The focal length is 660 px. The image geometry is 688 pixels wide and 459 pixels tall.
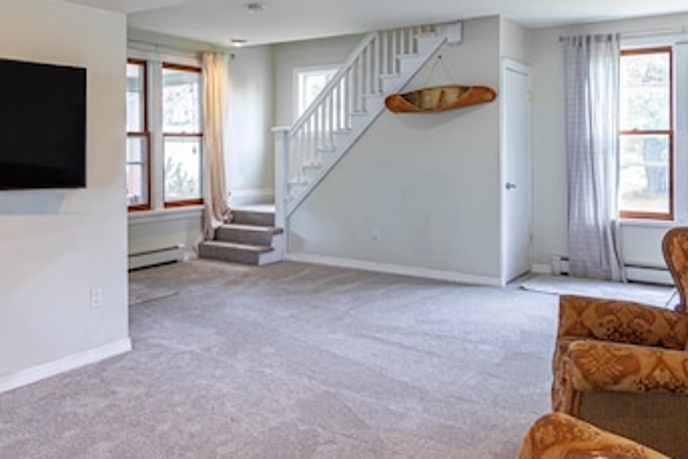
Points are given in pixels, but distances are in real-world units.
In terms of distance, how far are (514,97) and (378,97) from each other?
134 cm

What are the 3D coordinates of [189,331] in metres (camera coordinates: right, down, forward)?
(-1.06, 0.69, 4.63)

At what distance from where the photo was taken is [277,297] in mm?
5595

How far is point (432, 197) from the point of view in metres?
6.33

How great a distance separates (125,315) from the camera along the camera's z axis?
167 inches

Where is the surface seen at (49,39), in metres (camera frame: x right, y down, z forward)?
(-1.64, -1.06, 3.61)

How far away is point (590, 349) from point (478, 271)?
12.7ft

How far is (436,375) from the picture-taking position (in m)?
3.77

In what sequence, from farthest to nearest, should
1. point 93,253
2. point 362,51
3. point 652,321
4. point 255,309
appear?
point 362,51 → point 255,309 → point 93,253 → point 652,321

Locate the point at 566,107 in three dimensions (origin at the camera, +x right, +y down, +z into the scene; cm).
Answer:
(208, -115, 613)

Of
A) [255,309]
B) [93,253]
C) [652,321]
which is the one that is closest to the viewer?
[652,321]

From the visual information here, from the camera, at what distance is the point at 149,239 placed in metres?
6.96

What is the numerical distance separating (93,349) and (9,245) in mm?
863

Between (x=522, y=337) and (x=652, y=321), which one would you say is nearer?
(x=652, y=321)

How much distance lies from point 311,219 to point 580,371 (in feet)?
16.8

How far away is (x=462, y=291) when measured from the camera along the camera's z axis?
583 centimetres

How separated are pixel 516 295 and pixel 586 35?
248cm

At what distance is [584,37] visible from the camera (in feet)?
19.6

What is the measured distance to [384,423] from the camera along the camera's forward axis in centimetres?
315

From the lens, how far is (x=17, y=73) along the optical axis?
3.33 metres

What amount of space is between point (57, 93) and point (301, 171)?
395 cm

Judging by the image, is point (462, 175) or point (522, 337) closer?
point (522, 337)
